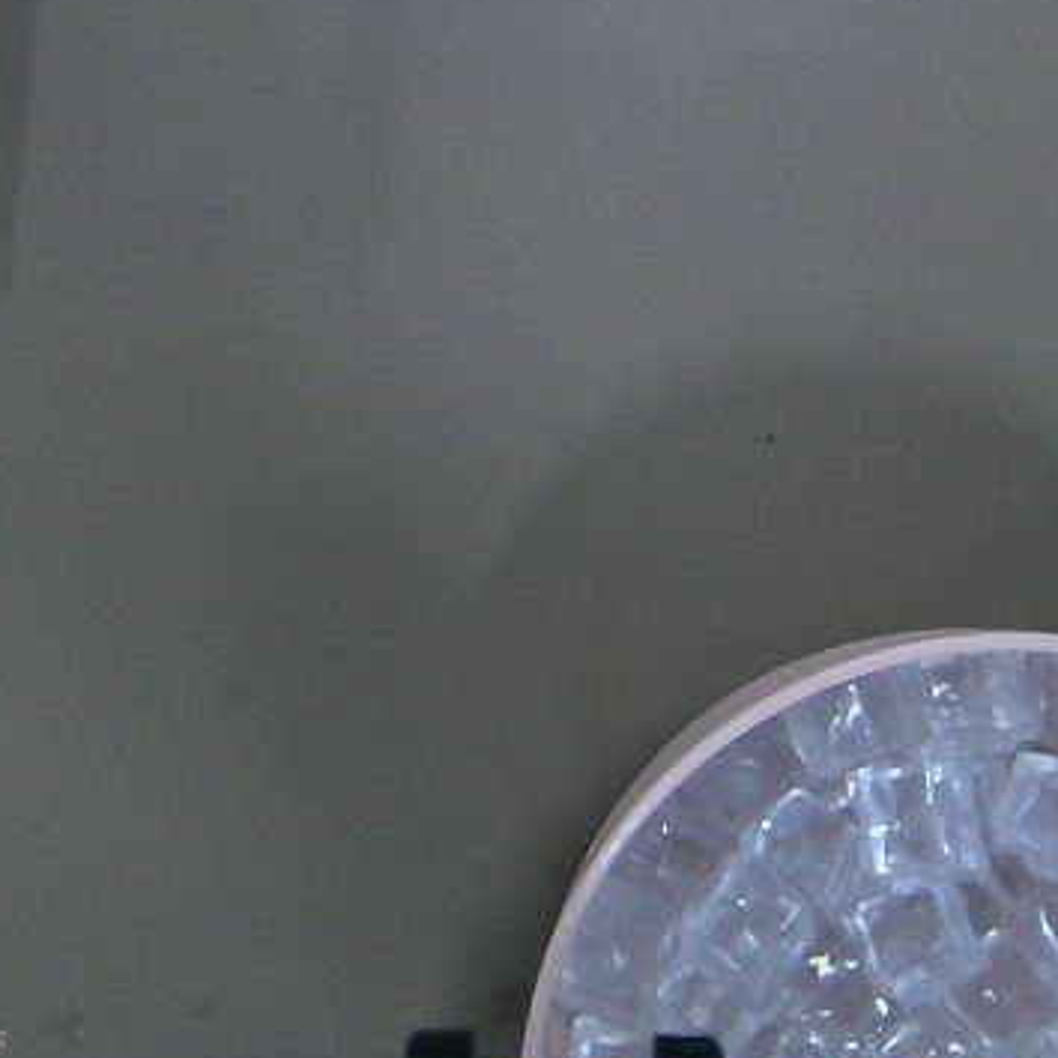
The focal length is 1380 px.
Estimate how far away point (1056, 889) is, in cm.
31.5
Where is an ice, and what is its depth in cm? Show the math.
Location: (916, 808)
Opposite edges: (865, 828), (977, 812)
Size in the image = √((977 − 865)² + (828 − 812)²) = 113 px
Physical size ≈ 2.5 cm
Depth = focal length × physical size ÷ size in the image = 1380 × 2.5 ÷ 113 = 30.5 cm
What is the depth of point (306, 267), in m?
0.37
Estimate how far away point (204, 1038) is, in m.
0.38
